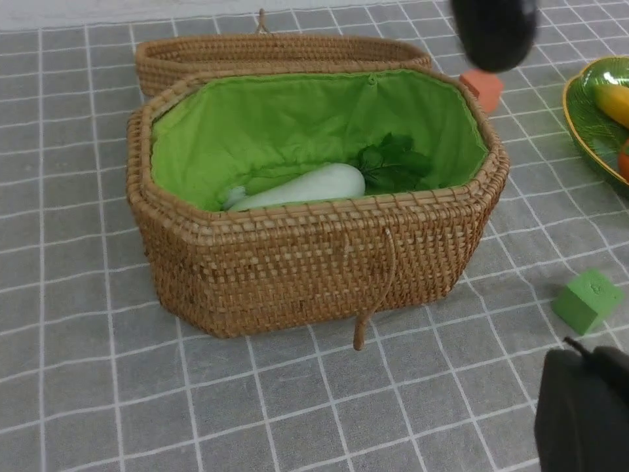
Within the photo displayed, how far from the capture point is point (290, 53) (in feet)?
2.033

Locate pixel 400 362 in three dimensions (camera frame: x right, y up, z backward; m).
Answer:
(0.068, -0.100, -0.465)

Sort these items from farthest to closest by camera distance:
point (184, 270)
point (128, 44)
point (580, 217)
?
point (128, 44)
point (580, 217)
point (184, 270)

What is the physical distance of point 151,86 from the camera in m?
0.571

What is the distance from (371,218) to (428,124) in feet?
0.469

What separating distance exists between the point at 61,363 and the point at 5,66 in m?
0.394

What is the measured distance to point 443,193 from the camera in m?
0.408

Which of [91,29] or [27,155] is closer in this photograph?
[27,155]

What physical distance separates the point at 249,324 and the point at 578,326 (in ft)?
0.891

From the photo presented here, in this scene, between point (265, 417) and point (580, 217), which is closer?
point (265, 417)

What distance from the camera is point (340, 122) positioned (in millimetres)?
514

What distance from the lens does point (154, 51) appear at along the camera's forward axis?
59.3cm

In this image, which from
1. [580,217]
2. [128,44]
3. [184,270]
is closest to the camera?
[184,270]

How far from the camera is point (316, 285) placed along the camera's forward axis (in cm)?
42.3

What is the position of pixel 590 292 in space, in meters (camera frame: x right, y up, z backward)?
(0.226, -0.046, -0.471)

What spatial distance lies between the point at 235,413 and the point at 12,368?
165 millimetres

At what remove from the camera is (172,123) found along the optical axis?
45.4cm

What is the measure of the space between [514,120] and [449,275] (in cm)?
30.8

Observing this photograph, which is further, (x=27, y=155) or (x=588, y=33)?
(x=588, y=33)

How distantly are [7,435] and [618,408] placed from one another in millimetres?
423

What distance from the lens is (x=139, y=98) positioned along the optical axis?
0.658 metres

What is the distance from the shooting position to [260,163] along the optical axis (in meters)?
0.525

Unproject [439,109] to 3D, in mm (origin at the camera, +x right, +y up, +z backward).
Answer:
(102, 103, -480)
